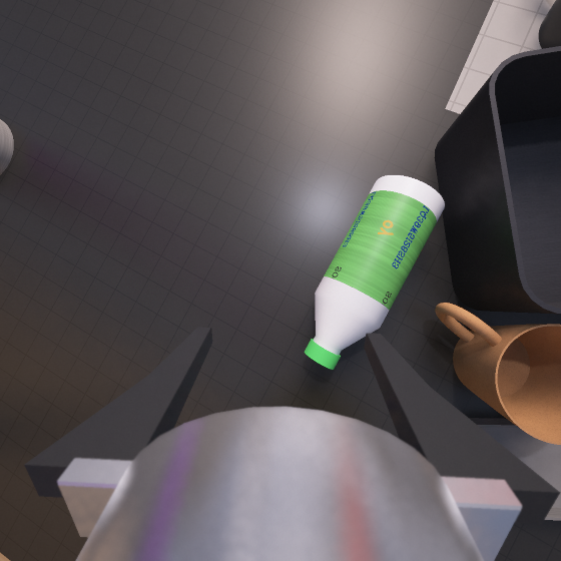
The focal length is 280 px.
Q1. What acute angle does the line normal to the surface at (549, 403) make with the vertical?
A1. ~84°

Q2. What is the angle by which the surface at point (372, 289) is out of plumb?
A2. ~79°

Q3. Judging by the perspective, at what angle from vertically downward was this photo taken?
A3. ~8°

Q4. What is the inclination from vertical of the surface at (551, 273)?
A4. ~90°

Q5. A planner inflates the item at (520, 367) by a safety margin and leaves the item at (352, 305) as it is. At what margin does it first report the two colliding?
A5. ~3.2 centimetres

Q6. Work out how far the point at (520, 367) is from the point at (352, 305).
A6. ~18.1 centimetres

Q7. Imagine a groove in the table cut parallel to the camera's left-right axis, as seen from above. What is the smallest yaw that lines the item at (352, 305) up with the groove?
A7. ~61°

